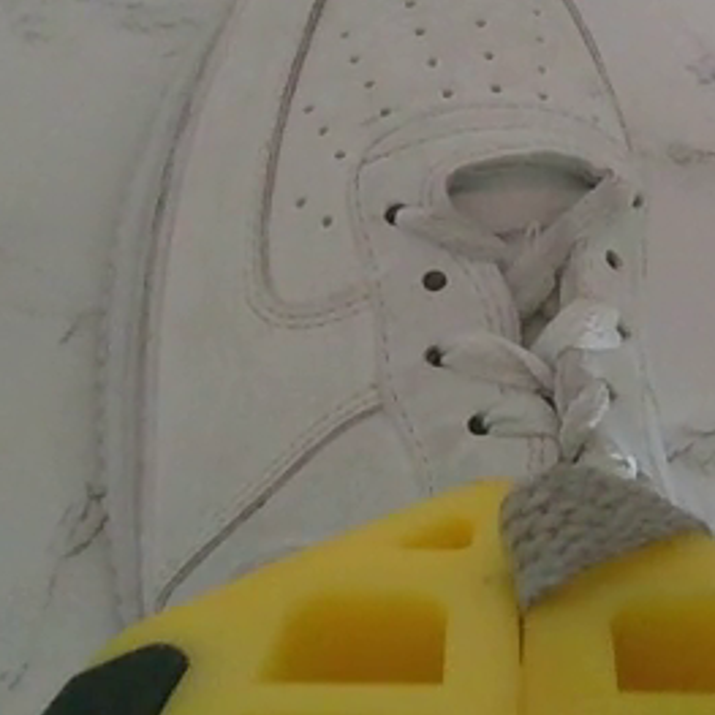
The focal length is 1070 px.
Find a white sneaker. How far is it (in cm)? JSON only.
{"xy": [371, 316], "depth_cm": 16.9}
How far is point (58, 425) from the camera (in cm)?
20.1
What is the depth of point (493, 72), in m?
0.195
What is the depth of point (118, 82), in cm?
23.0
